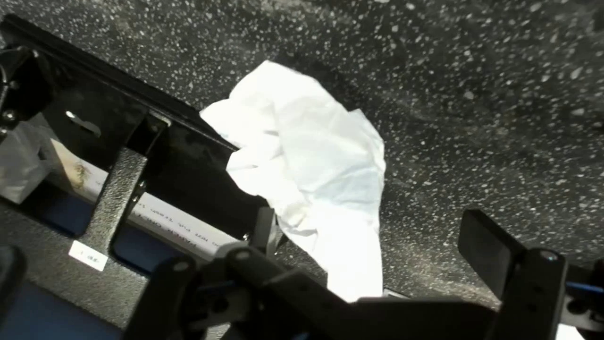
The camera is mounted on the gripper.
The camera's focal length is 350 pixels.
**Question:** Quick one: depth of pixel x=394, y=80? A rough figure will do.
**Answer:** 18 centimetres

**Question:** Could you check which is nearer to the camera, pixel x=4, y=243 or pixel x=439, y=168?
**Answer:** Pixel x=439, y=168

**Question:** How far back from the lens is pixel x=170, y=82? A rough figure will do.
**Answer:** 25 centimetres

**Question:** i need the depth for pixel x=491, y=172
A rough figure will do.
**Answer:** 20 centimetres

